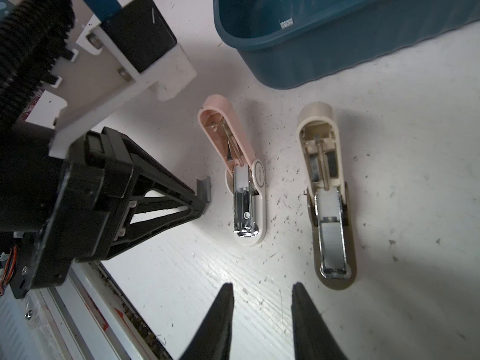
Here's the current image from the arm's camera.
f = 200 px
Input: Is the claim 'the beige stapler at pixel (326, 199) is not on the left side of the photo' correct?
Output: Yes
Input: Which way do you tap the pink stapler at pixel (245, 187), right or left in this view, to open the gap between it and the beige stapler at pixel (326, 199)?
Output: Left
